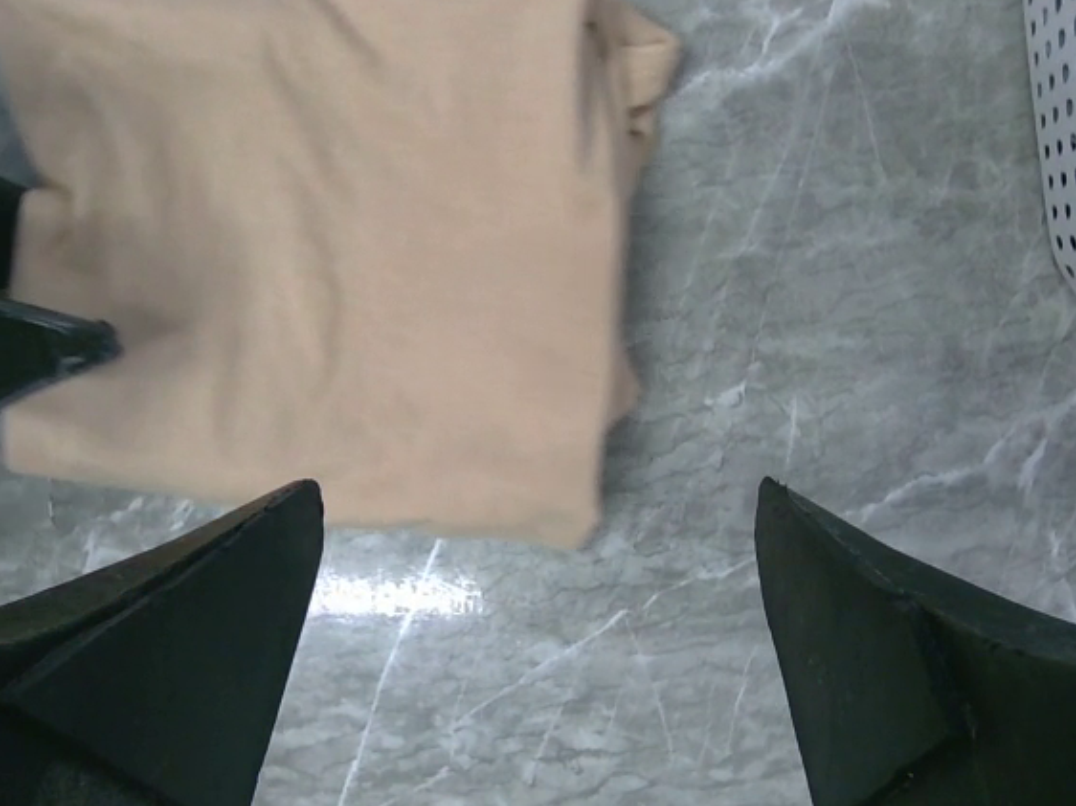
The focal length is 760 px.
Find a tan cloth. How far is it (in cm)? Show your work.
Position in the image: (336, 200)
Edges: (24, 204), (621, 260)
Size in pixels = sqrt((621 - 24)^2 + (260 - 204)^2) = 600 px
Actual size: about 23.8 cm
Depth = focal length * actual size / size in pixels = 760 * 23.8 / 600 = 30.1 cm
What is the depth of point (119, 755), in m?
0.083
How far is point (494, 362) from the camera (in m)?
0.287
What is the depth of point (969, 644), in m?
0.072
